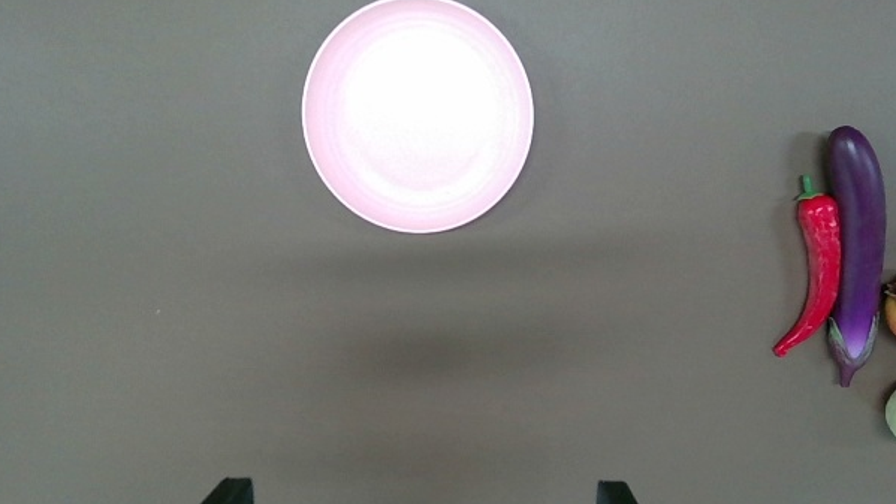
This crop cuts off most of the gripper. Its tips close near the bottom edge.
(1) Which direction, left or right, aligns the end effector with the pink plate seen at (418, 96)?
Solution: The answer is left.
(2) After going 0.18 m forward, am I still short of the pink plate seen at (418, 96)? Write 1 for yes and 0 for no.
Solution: 1
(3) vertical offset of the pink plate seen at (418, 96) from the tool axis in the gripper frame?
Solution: You'd move 0.186 m up.
